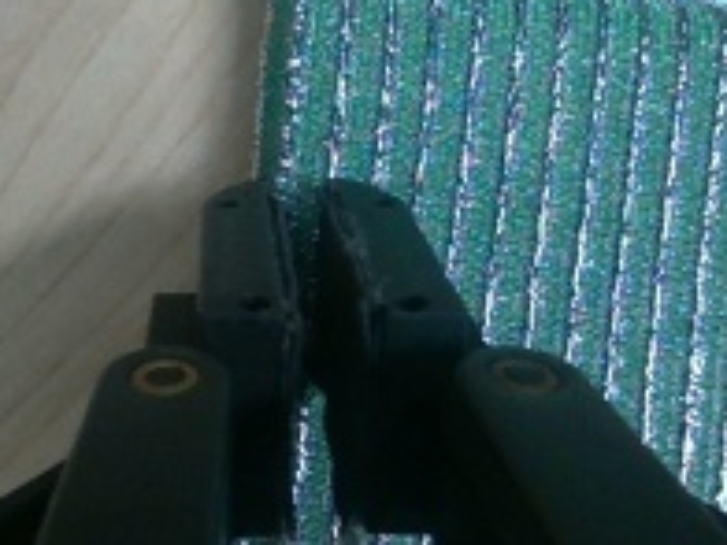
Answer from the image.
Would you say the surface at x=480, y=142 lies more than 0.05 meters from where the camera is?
Yes
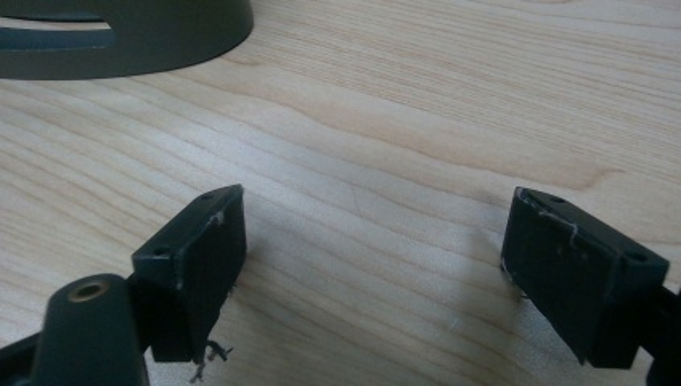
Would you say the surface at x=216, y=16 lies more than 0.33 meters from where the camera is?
No
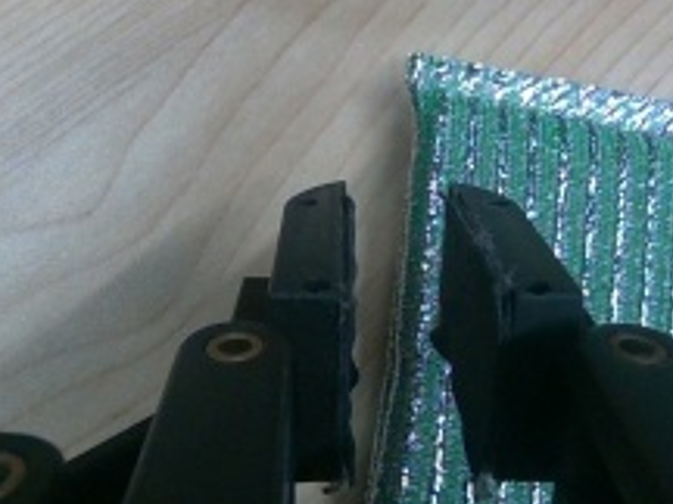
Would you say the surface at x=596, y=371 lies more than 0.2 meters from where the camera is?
No
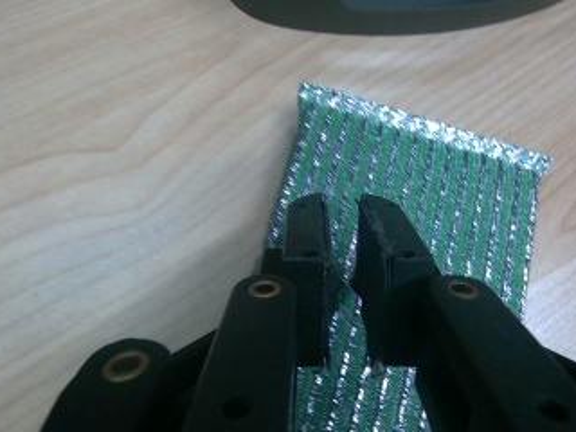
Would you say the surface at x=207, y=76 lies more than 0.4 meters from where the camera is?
No
